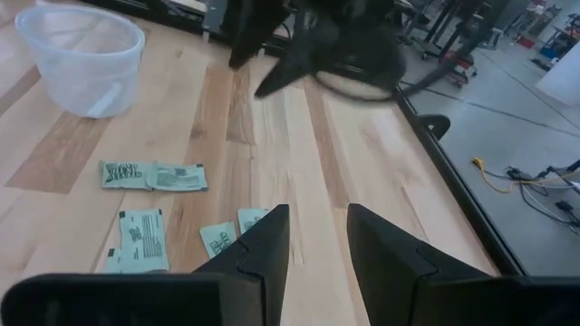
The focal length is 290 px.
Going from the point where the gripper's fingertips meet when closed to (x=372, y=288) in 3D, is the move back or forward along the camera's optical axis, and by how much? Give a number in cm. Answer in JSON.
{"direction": "back", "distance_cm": 2.7}

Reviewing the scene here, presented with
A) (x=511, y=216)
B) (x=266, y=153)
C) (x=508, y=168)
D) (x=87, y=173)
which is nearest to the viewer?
(x=87, y=173)

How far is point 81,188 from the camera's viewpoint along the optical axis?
0.869ft

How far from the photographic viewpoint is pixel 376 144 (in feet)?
1.621

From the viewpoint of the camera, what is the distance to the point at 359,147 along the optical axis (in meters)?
0.472

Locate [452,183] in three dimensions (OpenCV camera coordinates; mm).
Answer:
(260, 30, 471)

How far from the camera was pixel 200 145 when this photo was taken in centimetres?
35.4

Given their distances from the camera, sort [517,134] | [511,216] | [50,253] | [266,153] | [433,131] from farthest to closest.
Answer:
1. [517,134]
2. [511,216]
3. [433,131]
4. [266,153]
5. [50,253]

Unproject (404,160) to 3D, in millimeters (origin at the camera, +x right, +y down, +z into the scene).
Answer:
(189, -7, 489)

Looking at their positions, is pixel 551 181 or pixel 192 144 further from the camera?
pixel 551 181

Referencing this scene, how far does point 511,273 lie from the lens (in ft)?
1.181

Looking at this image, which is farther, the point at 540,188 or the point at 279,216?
the point at 540,188

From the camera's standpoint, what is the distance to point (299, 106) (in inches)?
19.51

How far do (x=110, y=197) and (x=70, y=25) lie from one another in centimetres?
20.2

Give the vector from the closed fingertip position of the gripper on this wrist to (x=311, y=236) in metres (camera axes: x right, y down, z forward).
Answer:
(0.011, 0.058, 0.204)

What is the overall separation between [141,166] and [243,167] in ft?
0.359

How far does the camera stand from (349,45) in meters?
0.200

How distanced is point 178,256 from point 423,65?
404.5cm

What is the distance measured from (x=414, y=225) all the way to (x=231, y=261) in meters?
0.366

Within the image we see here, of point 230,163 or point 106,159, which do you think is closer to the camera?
point 106,159

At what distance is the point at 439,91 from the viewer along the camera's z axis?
11.204ft

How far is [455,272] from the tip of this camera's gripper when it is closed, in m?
0.055

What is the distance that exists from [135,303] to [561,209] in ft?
10.951

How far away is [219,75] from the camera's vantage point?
0.481 metres

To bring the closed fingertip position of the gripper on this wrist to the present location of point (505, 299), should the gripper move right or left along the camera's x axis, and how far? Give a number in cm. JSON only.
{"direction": "right", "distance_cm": 1.7}

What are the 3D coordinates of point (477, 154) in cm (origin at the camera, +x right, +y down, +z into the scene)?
(169.3, -9.7, 265.8)

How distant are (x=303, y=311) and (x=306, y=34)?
8.88 inches
